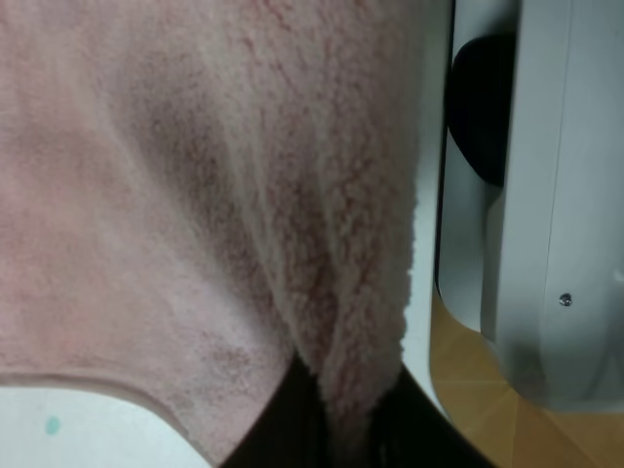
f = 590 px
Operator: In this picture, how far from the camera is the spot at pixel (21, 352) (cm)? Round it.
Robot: Its depth is about 23 cm.
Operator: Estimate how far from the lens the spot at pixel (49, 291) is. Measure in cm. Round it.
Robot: Looks like 23 cm.
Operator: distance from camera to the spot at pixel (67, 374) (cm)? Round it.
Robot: Approximately 24 cm.
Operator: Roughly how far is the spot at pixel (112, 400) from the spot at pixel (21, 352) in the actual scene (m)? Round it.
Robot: I get 0.04 m.
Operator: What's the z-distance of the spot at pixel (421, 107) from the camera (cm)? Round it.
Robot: The spot at pixel (421, 107) sits about 21 cm away.
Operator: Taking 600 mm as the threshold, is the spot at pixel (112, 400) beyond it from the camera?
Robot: no
